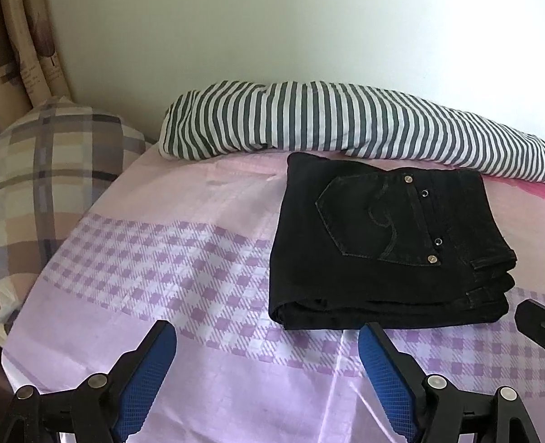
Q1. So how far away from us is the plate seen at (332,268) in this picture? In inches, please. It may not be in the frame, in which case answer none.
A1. none

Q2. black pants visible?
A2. yes

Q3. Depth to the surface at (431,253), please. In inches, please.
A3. Approximately 10.0 inches.

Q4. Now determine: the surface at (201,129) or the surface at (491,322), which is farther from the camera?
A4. The surface at (201,129) is further.

